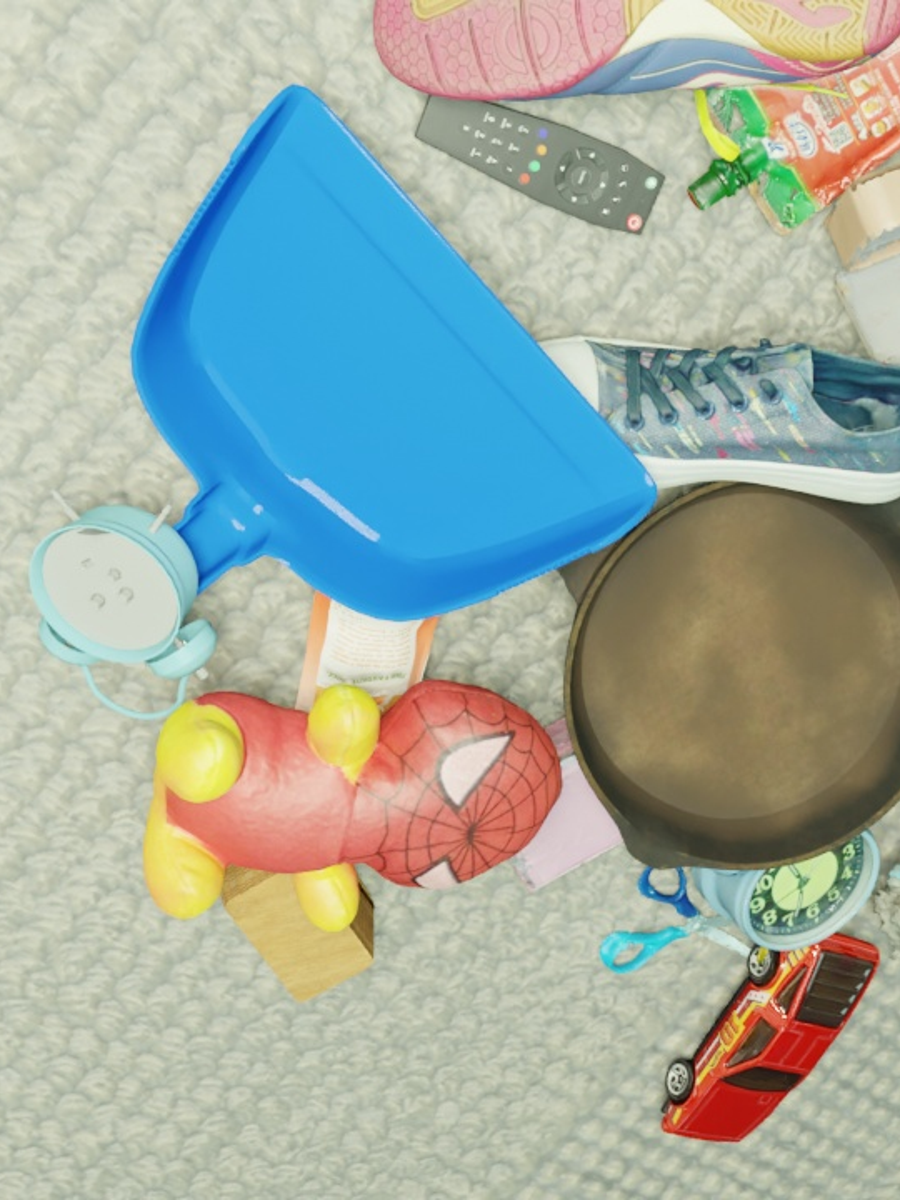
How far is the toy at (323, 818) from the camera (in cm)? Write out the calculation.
Opposite edges: (148, 812), (561, 792)
True span parallel to the image plane ≈ 21.3 cm
Span in pixels = √((561 - 148)² + (812 - 792)²) = 413 px
Focal length ≈ 1530 px
Distance = focal length · true span / span in pixels = 1530 · 21.3 / 413 = 78.9 cm
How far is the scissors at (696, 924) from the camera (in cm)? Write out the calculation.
Opposite edges: (602, 964), (747, 942)
True span parallel to the image plane ≈ 9.7 cm
Span in pixels = √((747 - 602)² + (964 - 942)²) = 147 px
Distance = focal length · true span / span in pixels = 1530 · 9.7 / 147 = 101.0 cm
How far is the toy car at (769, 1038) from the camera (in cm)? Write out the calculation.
Opposite edges: (843, 934), (691, 1138)
True span parallel to the image plane ≈ 17.6 cm
Span in pixels = √((843 - 691)² + (1138 - 934)²) = 254 px
Distance = focal length · true span / span in pixels = 1530 · 17.6 / 254 = 106.0 cm
